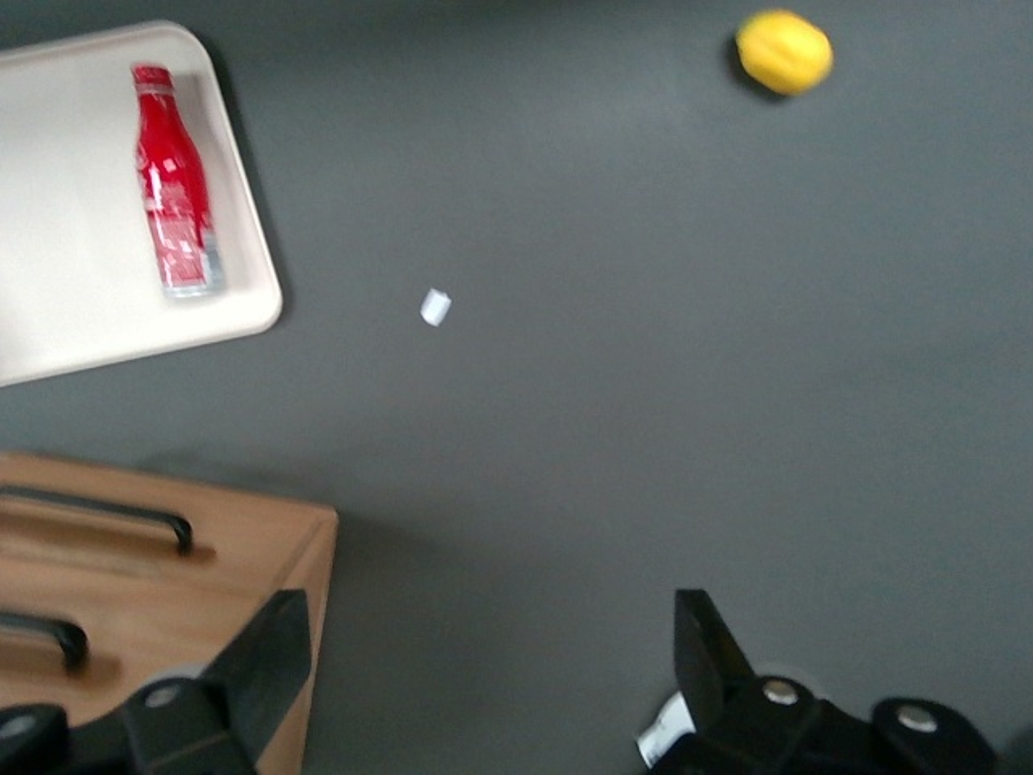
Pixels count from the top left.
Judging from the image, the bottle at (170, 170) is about 19.5 centimeters long.
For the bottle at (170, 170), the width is 5.1 centimeters.
